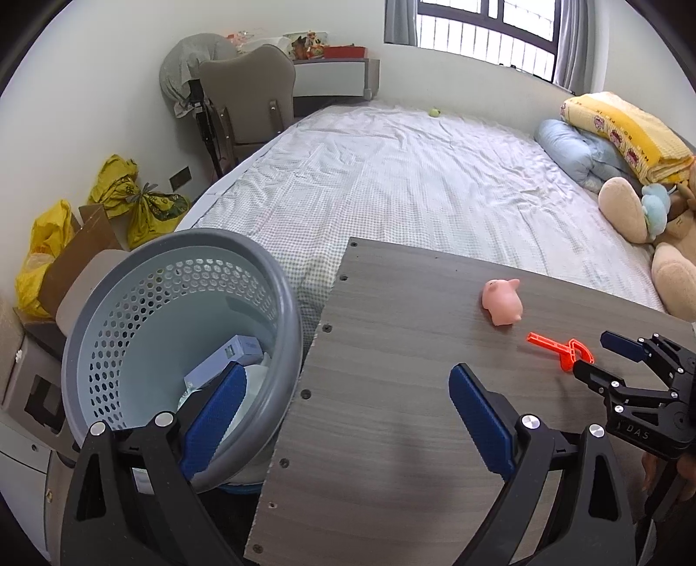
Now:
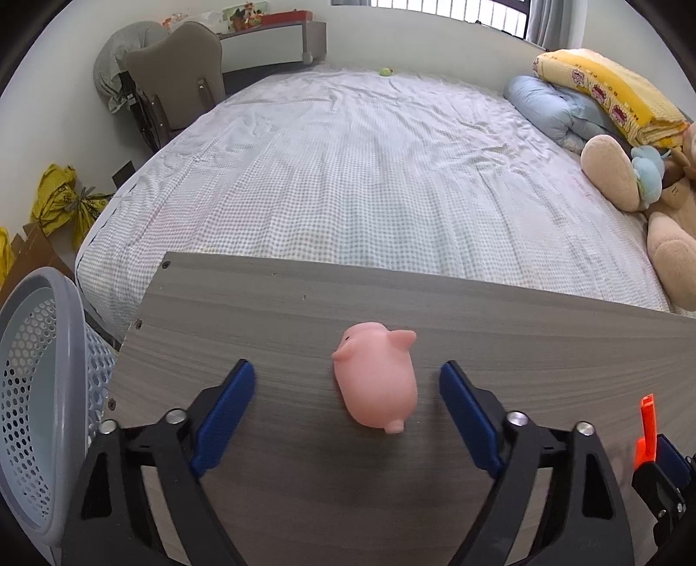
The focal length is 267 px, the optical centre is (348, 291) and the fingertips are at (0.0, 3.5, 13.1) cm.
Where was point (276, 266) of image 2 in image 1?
[433, 253]
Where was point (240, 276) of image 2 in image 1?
[416, 257]
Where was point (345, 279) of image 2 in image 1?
[475, 264]
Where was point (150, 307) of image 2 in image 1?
[353, 268]
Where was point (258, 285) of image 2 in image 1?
[429, 262]
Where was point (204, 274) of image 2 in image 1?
[390, 253]
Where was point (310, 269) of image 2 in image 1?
[455, 258]
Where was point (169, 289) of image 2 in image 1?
[364, 259]
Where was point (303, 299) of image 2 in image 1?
[456, 271]
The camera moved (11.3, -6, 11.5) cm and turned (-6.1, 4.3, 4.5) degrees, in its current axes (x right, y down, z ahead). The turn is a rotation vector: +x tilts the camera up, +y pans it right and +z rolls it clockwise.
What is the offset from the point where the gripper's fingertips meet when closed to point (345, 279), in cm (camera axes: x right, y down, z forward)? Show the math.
Match in image 1: (475, 264)
Lens distortion: too large to triangulate
Depth ≈ 15.4 cm
Right of the camera = (x - centre x) × depth / focal length = (345 - 348) × 15.4 / 267 = -0.2 cm
Down from the camera = (y - centre y) × depth / focal length = (279 - 291) × 15.4 / 267 = -0.7 cm
Offset = (right, down, depth) - fingertips = (-0.2, -0.7, 15.4) - (0.0, 3.5, 13.1) = (-0.2, -4.2, 2.3) cm
Is that point where the fingertips would close? no
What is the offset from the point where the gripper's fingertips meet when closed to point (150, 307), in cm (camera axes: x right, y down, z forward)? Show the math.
Match in image 1: (353, 268)
Lens distortion: too large to triangulate
Depth ≈ 14.2 cm
Right of the camera ≈ -13.1 cm
Down from the camera ≈ 1.1 cm
Offset = (right, down, depth) - fingertips = (-13.1, 1.1, 14.2) - (0.0, 3.5, 13.1) = (-13.1, -2.4, 1.1) cm
Is that point where the fingertips would close? no
